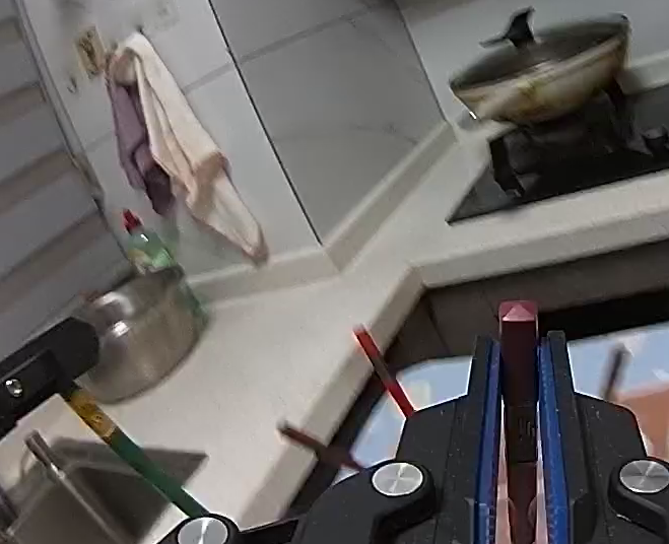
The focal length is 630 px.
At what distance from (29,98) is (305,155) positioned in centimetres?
58.3

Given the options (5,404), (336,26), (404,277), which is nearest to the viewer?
(5,404)

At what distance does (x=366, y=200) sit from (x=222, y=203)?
252mm

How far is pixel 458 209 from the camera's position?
3.171 feet

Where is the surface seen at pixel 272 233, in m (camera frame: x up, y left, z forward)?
(0.058, 0.099, 0.997)

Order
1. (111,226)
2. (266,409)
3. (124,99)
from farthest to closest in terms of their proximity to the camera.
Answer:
(111,226)
(124,99)
(266,409)

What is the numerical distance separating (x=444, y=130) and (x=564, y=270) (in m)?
0.636

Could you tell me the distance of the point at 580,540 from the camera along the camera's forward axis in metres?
0.070

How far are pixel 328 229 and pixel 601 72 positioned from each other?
1.601ft

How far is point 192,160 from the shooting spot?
0.936m

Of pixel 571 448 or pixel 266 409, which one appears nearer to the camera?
pixel 571 448

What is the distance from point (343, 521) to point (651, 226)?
28.32 inches

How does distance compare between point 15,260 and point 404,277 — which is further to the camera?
point 15,260

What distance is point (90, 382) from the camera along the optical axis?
3.095 feet

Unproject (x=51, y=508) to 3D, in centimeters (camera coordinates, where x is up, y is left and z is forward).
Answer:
(-34.8, 44.2, 82.4)

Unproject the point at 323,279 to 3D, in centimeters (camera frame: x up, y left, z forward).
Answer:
(-1.2, 1.8, 98.5)

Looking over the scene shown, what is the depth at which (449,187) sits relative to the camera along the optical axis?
111.1cm

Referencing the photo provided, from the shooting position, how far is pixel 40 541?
2.612 ft

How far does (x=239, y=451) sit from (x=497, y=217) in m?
0.486

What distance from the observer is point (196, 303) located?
115.3 cm

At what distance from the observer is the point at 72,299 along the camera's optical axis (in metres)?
1.106

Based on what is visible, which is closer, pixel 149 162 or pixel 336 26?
pixel 149 162

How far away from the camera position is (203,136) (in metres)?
0.936
